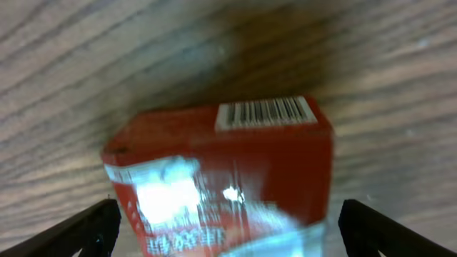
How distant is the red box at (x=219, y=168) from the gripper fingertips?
About 1.4 inches
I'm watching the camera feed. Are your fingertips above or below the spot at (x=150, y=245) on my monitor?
Above
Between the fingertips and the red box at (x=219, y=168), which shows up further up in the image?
The red box at (x=219, y=168)
